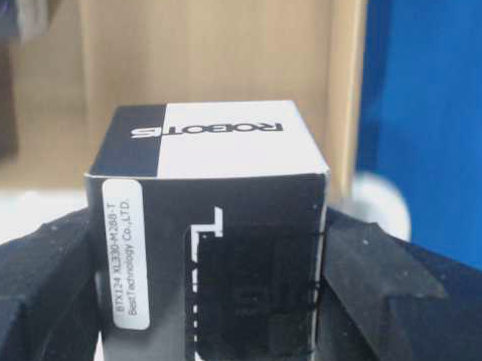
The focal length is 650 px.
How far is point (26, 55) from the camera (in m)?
0.379
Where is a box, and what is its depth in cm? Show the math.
Location: (207, 192)
Opposite edges: (97, 253), (320, 253)
Size in the image = 320 - 97 = 223 px
Real size ~ 4.4 cm
Distance from the camera = focal length * real size / size in the image = 650 * 4.4 / 223 = 12.8 cm
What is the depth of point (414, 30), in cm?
36.0
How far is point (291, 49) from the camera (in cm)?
36.8
